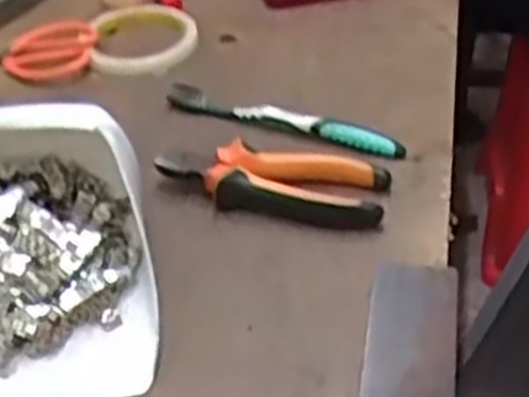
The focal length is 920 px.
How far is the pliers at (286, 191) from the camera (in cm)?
60.2
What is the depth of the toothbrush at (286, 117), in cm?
66.4
